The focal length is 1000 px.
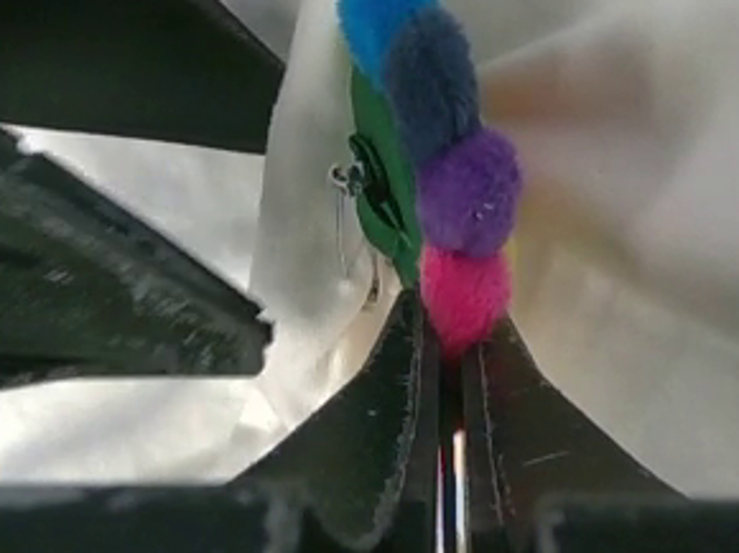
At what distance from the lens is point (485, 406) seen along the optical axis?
0.099 m

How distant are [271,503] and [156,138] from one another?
166 mm

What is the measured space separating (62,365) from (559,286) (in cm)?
7.5

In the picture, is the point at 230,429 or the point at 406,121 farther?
the point at 230,429

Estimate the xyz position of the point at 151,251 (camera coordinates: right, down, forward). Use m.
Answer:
(-0.029, -0.004, 0.140)

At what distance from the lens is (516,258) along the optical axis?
0.528 feet

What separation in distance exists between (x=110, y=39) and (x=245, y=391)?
73mm

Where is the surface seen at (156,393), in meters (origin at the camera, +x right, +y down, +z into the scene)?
(-0.046, 0.025, 0.225)

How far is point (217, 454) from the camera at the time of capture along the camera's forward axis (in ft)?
0.700

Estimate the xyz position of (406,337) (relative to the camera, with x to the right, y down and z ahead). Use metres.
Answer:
(0.005, 0.007, 0.122)

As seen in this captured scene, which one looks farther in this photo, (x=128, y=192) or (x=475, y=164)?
(x=128, y=192)

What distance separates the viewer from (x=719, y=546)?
0.109 feet

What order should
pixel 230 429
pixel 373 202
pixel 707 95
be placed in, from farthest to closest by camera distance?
pixel 230 429 > pixel 373 202 > pixel 707 95

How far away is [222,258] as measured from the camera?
0.687 ft

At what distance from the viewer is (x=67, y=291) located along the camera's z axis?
0.140 metres

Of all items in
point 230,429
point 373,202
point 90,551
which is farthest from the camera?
point 230,429

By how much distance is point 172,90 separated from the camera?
186mm

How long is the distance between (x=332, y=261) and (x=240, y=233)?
3.0 cm

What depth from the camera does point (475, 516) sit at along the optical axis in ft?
0.237

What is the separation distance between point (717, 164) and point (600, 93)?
0.022 metres

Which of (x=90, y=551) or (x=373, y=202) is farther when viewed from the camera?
(x=373, y=202)

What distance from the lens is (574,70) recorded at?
5.97 inches

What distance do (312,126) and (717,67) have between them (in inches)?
2.98
